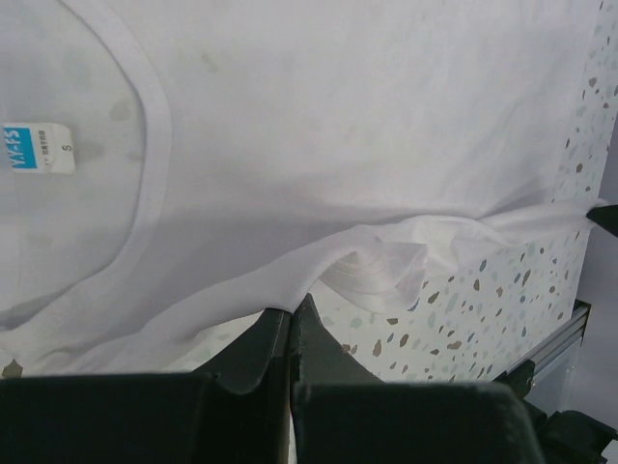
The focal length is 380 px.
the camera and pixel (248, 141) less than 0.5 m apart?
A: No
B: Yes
B
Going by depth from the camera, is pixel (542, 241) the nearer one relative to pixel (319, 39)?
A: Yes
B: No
B
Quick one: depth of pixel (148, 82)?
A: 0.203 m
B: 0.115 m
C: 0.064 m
A
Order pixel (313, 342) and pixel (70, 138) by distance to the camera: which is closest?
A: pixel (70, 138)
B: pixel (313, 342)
B
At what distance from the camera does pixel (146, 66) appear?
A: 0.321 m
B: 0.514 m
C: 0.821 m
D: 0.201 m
D
